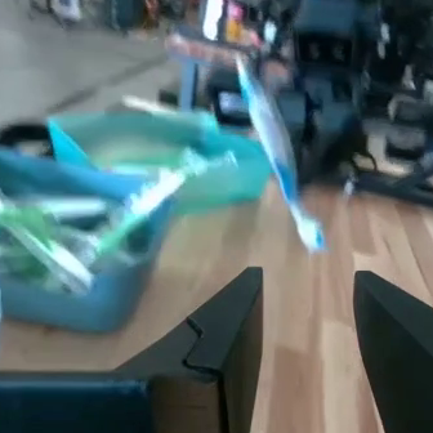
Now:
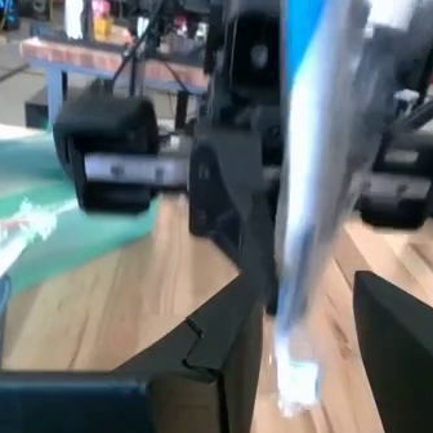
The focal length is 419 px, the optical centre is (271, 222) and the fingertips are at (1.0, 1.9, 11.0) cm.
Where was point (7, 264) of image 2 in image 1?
[172, 189]
